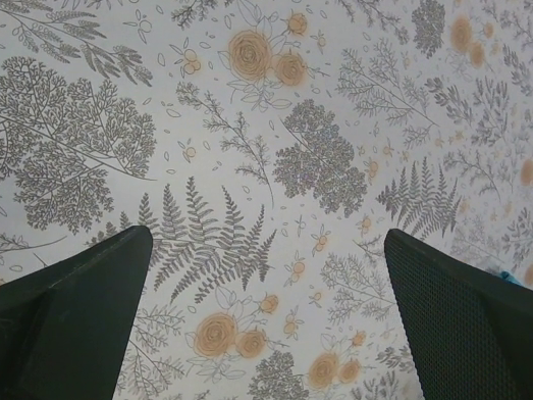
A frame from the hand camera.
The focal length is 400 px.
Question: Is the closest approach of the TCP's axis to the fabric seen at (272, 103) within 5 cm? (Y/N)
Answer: N

